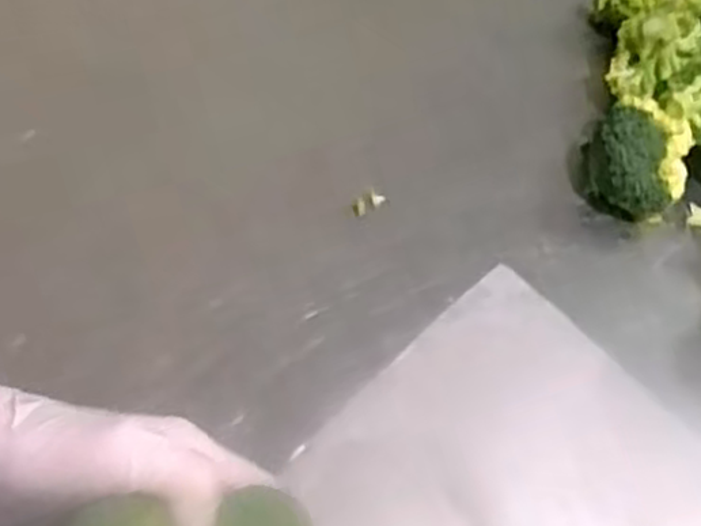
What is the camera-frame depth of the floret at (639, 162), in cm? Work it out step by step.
Opposite edges: (634, 103), (635, 225)
Real span across the line of sight ≈ 7.8 cm
Span in the image = √((635 - 634)² + (225 - 103)²) = 122 px
Focal length ≈ 960 px
Distance = focal length × real span / span in the image = 960 × 7.8 / 122 = 61.4 cm
